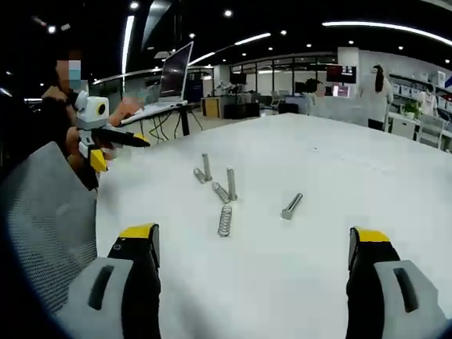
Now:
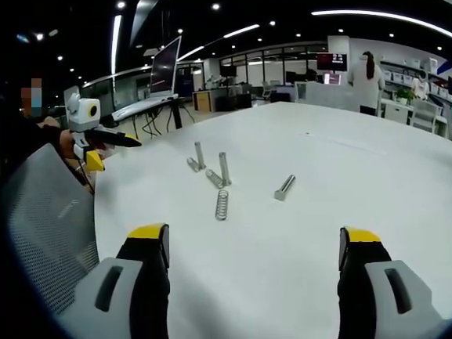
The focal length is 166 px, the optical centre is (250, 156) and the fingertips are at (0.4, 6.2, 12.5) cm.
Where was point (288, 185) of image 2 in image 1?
[295, 204]
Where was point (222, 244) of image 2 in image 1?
[224, 261]
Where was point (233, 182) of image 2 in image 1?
[239, 196]
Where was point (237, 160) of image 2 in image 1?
[244, 172]
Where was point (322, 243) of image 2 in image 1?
[327, 263]
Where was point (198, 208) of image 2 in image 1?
[202, 222]
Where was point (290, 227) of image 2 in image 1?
[295, 247]
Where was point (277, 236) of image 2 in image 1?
[282, 256]
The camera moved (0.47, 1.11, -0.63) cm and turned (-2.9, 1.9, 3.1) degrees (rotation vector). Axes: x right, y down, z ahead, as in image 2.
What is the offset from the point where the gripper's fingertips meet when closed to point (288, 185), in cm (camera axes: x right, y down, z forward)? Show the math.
In image 1: (295, 204)
Lens distortion: small
Without the rotation = (295, 204) rotated by (2.9, -1.9, -3.1) degrees = (291, 192)
Parallax in y = 192 - 185 = 7 px, too small to triangulate
Depth by eye: about 26.1 cm
Right of the camera: about 6.2 cm
Down from the camera: about 4.7 cm
From the fingertips = (right, down, depth) - fingertips = (6.2, 4.7, 26.1) - (0.4, 6.2, 12.5) = (5.8, -1.5, 13.6) cm
Would the fingertips close on that exact spot? no
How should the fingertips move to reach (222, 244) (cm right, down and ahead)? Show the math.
In image 1: (224, 261)
Lens distortion: too large to triangulate
Depth by eye: about 17.6 cm
Right of the camera: about -3.4 cm
Down from the camera: about 10.5 cm
From the fingertips = (right, down, depth) - fingertips = (-3.4, 10.5, 17.6) - (0.4, 6.2, 12.5) = (-3.8, 4.3, 5.1) cm
Would the fingertips close on that exact spot? no
